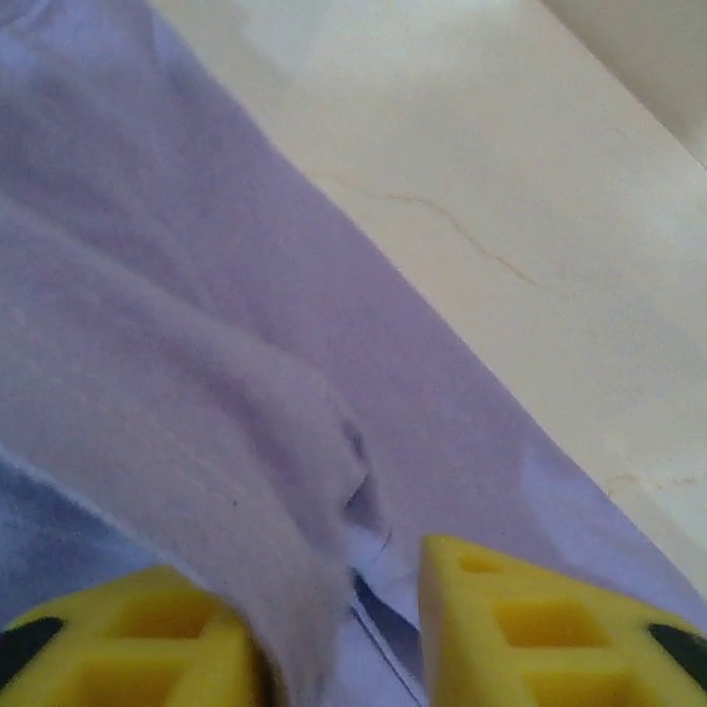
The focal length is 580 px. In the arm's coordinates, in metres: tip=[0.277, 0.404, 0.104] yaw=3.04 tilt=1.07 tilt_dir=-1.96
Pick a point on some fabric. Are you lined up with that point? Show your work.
Fabric: pixel (149, 357)
Spot straight below the gripper: (210, 613)
Error right in the picture ≈ -0.031 m
Error up in the picture ≈ 0.067 m
Picture right, in the arm's axes = (cos(yaw), sin(yaw)) = (cos(3.04), sin(3.04)) = (-0.995, 0.101)
Picture up, in the arm's axes = (-sin(yaw), cos(yaw)) = (-0.101, -0.995)
Move = error right × picture right + error up × picture up = -0.031 × (-0.995, 0.101) + 0.067 × (-0.101, -0.995) = (0.024, -0.070) m
Target = tip + move = (0.277, 0.404) + (0.024, -0.070) = (0.301, 0.334) m
Distance to move = √(0.024² + (-0.070)²) = 0.074 m
Lined up (within 0.02 m)? 0.074 ≥ 0.02, so no
